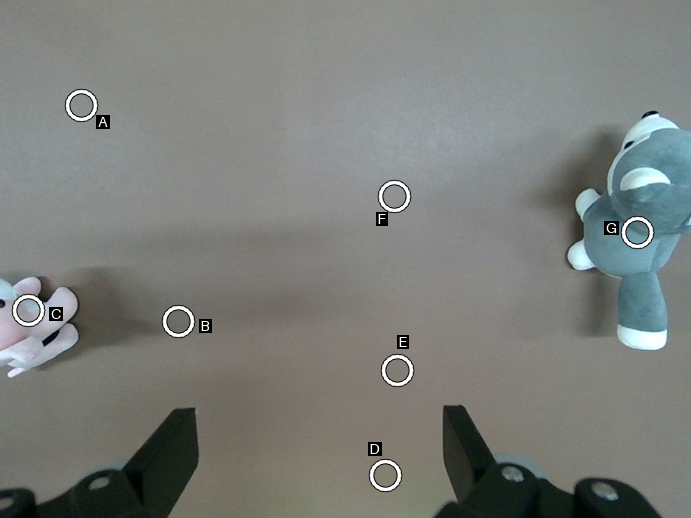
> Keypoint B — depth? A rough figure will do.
Its depth is about 24 in.
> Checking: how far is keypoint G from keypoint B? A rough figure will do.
Roughly 24 in.
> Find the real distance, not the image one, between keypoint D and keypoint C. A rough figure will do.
I get 22 in.
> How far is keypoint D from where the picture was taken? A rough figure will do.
Around 26 in.
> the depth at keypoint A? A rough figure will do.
Estimated at 22 in.
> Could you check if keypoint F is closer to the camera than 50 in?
yep
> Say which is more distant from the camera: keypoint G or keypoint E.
Keypoint E is further.
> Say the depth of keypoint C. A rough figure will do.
The camera is 21 in from keypoint C.
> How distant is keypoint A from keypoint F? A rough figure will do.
I get 17 in.
